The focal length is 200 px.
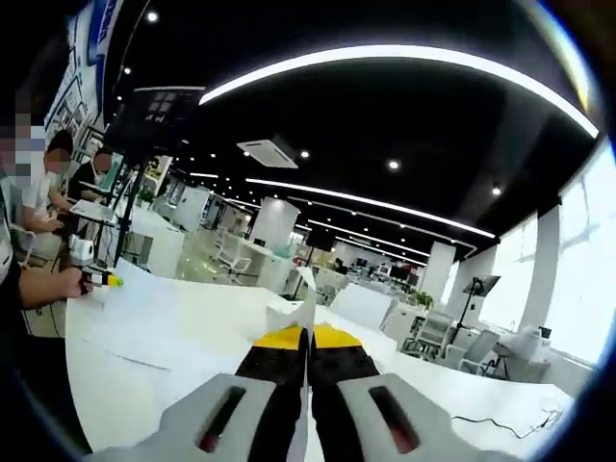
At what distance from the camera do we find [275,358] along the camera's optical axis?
0.254ft

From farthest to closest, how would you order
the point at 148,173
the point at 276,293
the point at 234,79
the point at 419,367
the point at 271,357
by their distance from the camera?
the point at 276,293, the point at 148,173, the point at 234,79, the point at 419,367, the point at 271,357

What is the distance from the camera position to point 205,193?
247.7 centimetres

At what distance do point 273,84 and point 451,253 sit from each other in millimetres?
5604

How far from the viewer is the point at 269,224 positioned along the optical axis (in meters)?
4.921

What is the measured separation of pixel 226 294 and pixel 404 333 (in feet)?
9.714

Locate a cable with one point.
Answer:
(498, 423)

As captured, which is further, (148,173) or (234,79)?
(148,173)

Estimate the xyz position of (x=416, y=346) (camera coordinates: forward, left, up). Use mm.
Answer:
(2572, -1770, -1827)

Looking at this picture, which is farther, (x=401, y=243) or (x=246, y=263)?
(x=401, y=243)

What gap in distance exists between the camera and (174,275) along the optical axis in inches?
78.96

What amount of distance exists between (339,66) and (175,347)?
8.136 feet

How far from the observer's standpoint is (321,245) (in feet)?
13.711

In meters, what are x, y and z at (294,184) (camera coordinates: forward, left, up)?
(4.907, 0.323, 1.239)

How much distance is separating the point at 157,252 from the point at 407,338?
3.789 m

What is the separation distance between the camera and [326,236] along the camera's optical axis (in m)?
4.214

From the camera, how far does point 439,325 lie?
238.6 cm

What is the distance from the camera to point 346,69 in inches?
62.81
